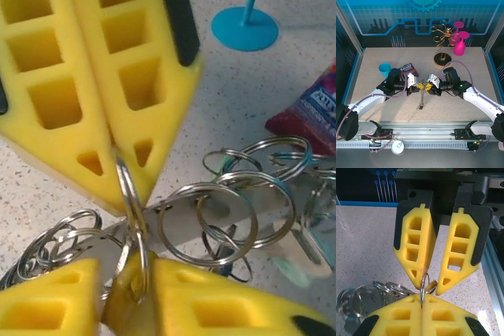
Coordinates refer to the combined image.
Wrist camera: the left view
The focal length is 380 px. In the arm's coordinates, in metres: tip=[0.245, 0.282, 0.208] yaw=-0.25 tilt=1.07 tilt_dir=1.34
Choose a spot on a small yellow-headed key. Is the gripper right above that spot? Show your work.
Small yellow-headed key: at (129, 318)
Going straight down, the gripper lands at: (128, 281)
Error right in the picture ≈ 0.001 m
Error up in the picture ≈ -0.007 m
Picture right, in the arm's axes = (cos(yaw), sin(yaw)) = (cos(-0.25), sin(-0.25)) = (0.969, -0.247)
Picture up, in the arm's axes = (-sin(yaw), cos(yaw)) = (0.247, 0.969)
Move = error right · picture right + error up · picture up = 0.001 · (0.969, -0.247) + (-0.007) · (0.247, 0.969) = (-0.001, -0.007) m
New position = tip + move = (0.245, 0.282) + (-0.001, -0.007) = (0.244, 0.275) m
Length of the move = √((-0.001)² + (-0.007)²) = 0.007 m
Lined up (within 0.02 m)? 0.007 < 0.02, so yes
